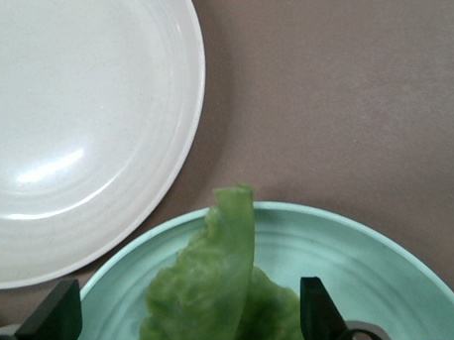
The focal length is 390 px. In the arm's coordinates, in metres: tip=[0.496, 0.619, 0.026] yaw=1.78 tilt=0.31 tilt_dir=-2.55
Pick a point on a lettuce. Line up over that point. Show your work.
Lettuce: at (214, 311)
Where the gripper would land: (191, 283)
Error right in the picture ≈ 0.010 m
Error up in the picture ≈ -0.010 m
Picture right, in the arm's axes = (cos(yaw), sin(yaw)) = (cos(1.78), sin(1.78)) = (-0.208, 0.978)
Picture up, in the arm's axes = (-sin(yaw), cos(yaw)) = (-0.978, -0.208)
Move = error right × picture right + error up × picture up = 0.010 × (-0.208, 0.978) + (-0.010) × (-0.978, -0.208) = (0.008, 0.012) m
Target = tip + move = (0.496, 0.619) + (0.008, 0.012) = (0.504, 0.631) m
Length of the move = √(0.008² + 0.012²) = 0.014 m
Lined up before moving (within 0.02 m)? 0.014 < 0.02, so yes
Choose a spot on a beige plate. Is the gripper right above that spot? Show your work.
Beige plate: at (36, 93)
Where the gripper would land: (191, 283)
Error right in the picture ≈ -0.089 m
Error up in the picture ≈ 0.095 m
Picture right, in the arm's axes = (cos(yaw), sin(yaw)) = (cos(1.78), sin(1.78)) = (-0.208, 0.978)
Picture up, in the arm's axes = (-sin(yaw), cos(yaw)) = (-0.978, -0.208)
Move = error right × picture right + error up × picture up = -0.089 × (-0.208, 0.978) + 0.095 × (-0.978, -0.208) = (-0.074, -0.107) m
Target = tip + move = (0.496, 0.619) + (-0.074, -0.107) = (0.422, 0.512) m
Length of the move = √((-0.074)² + (-0.107)²) = 0.130 m
Lined up (within 0.02 m)? 0.130 ≥ 0.02, so no
